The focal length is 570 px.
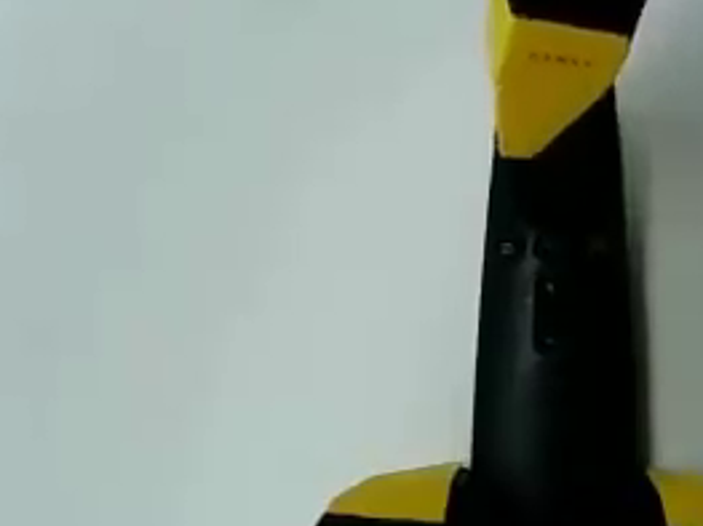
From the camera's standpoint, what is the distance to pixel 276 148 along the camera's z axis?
0.668ft

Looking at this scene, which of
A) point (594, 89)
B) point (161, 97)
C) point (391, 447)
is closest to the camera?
point (594, 89)

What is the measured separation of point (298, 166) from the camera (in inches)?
7.72

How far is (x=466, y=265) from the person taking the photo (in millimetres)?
158

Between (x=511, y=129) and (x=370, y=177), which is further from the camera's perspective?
(x=370, y=177)

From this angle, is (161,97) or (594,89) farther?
(161,97)

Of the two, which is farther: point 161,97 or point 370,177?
point 161,97

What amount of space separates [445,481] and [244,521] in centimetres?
7.1

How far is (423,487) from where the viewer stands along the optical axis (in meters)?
0.10

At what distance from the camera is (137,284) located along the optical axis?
0.640 ft

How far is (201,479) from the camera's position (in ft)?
0.51

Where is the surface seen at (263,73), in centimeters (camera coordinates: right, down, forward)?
(-4.1, -7.7, 22.9)

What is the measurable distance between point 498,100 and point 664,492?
9.0cm

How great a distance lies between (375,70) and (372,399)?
0.12 m

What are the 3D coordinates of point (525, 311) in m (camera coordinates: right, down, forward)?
(0.041, 0.012, 0.130)

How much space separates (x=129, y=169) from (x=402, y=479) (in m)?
0.18

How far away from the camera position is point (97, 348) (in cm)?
18.8

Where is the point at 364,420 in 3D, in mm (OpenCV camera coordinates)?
(2, 41, 147)

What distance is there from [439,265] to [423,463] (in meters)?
0.06

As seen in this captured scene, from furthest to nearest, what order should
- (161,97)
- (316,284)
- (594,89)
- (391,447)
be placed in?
(161,97) > (316,284) > (391,447) > (594,89)

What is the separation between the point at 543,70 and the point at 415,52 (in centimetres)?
11.0

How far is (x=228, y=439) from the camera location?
6.18 inches

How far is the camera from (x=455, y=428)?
13.8 centimetres
